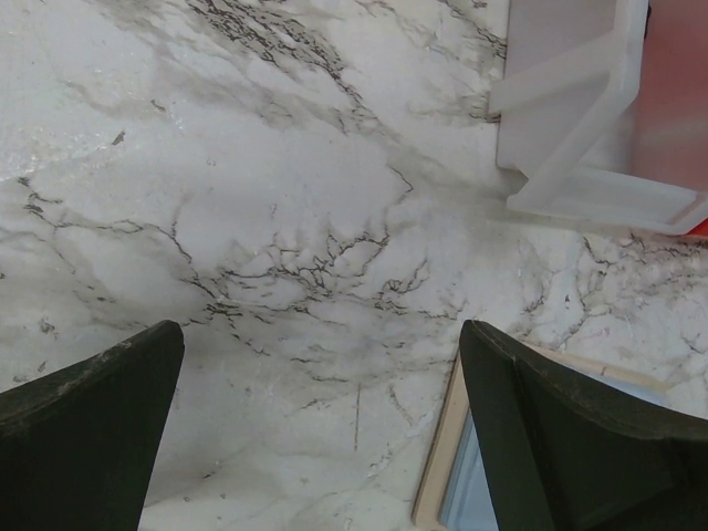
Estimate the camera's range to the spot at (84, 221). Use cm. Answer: The depth is 17.6 centimeters.
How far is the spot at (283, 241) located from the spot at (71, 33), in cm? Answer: They're about 10.9 centimeters apart.
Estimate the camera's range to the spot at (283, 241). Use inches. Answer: 8.1 inches or so.
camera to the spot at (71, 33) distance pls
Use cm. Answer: Roughly 17.1 centimeters.
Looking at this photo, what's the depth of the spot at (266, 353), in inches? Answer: About 8.1 inches from the camera.
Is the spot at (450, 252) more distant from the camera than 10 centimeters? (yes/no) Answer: Yes.
